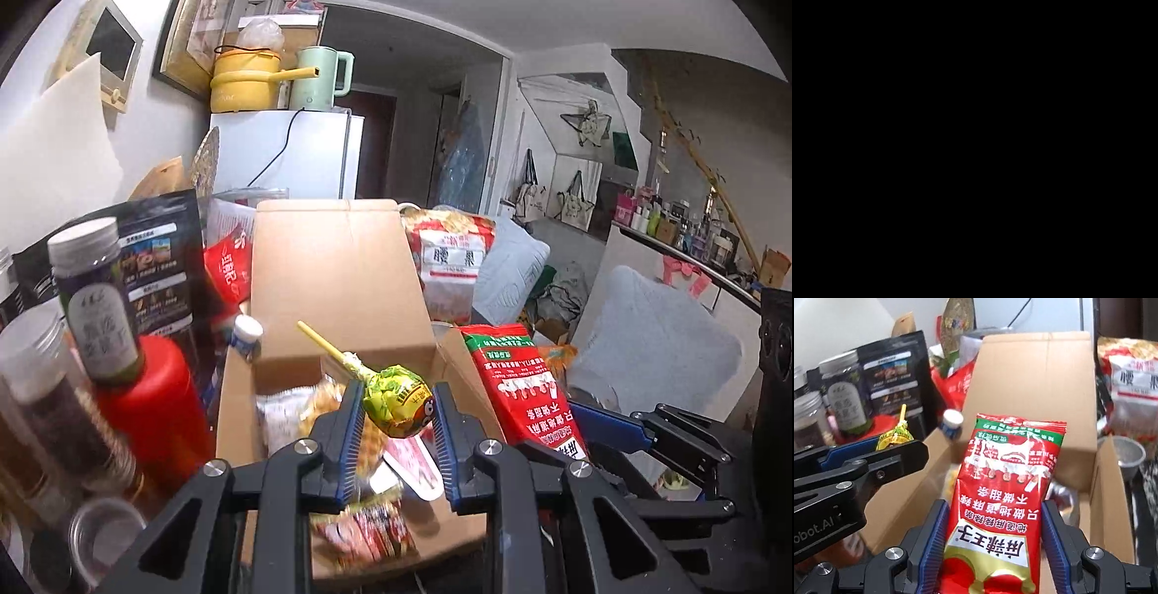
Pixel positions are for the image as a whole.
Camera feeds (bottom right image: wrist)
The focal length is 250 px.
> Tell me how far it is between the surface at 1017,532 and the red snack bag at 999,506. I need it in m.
Around 0.016 m.
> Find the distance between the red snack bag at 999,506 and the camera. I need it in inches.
4.7 in from the camera.
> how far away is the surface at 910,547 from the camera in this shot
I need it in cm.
Roughly 8.4 cm.
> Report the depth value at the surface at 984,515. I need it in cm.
Depth: 11.7 cm.
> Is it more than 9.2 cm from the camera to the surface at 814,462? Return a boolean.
true
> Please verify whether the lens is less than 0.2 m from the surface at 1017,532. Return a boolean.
true
